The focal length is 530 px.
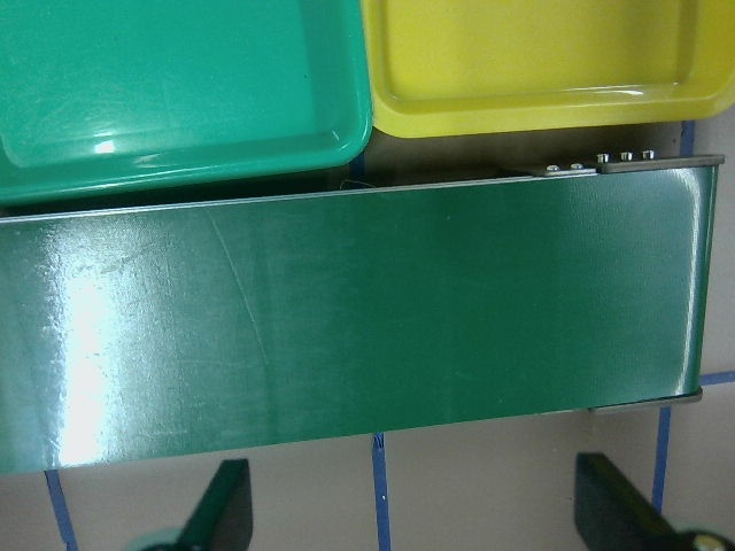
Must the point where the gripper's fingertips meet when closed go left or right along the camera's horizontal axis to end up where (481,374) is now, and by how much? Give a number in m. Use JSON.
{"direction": "right", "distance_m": 0.057}

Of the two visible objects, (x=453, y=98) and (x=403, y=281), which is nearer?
(x=403, y=281)

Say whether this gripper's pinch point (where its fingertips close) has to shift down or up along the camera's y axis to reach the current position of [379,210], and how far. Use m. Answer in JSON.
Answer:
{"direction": "up", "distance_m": 0.094}

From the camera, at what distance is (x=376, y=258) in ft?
1.005

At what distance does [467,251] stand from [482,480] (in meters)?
0.221

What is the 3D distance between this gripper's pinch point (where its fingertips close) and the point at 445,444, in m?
0.276

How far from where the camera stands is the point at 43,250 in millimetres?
286

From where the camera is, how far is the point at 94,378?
307 millimetres

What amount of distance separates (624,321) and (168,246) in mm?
275

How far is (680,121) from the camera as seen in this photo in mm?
345

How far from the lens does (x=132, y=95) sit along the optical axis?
33.0cm

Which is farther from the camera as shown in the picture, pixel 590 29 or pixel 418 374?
pixel 590 29

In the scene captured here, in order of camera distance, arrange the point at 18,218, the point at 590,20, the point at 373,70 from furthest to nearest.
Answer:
the point at 590,20 > the point at 373,70 > the point at 18,218

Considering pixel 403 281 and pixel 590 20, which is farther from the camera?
pixel 590 20

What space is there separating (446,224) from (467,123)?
0.235ft

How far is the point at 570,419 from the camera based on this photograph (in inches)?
16.83

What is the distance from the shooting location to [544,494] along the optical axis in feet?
1.458

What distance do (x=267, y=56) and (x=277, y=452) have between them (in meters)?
0.282

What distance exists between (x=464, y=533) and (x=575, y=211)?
0.290 metres

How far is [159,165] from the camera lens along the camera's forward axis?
0.328 m

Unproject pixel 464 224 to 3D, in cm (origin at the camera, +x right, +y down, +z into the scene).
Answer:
(5.4, -2.9, 30.6)

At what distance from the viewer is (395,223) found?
0.302 m

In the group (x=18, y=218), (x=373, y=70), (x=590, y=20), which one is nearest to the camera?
(x=18, y=218)

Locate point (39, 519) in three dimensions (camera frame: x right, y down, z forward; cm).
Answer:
(-25.1, 18.6, 40.4)

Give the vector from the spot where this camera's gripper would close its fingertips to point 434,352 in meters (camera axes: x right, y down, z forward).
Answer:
(0.028, -0.011, 0.164)

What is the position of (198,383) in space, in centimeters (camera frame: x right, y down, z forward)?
(-10.1, 6.4, 31.4)

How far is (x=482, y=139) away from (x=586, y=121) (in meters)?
0.065
